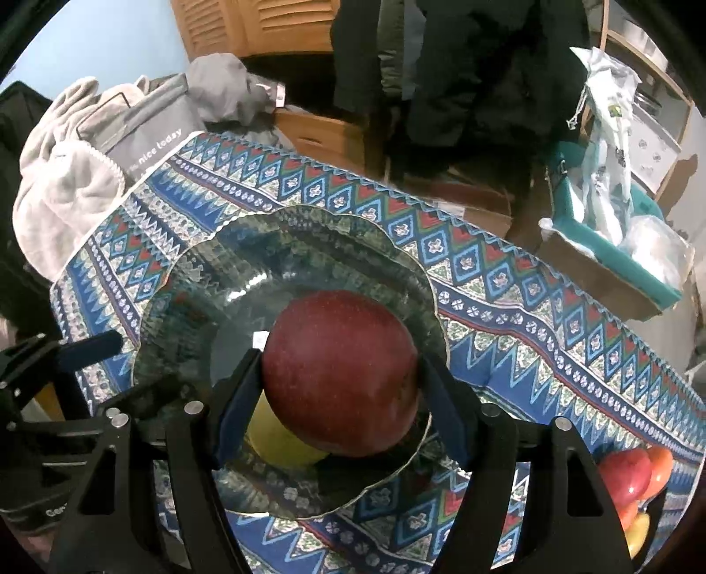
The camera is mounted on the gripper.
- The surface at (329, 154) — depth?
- The camera is 75.3 centimeters from the surface at (329, 154).
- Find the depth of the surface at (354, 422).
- About 8.7 centimeters.
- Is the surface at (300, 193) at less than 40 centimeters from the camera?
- yes
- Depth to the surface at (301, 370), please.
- Around 8.9 centimeters.
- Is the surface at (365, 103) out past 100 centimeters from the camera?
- no
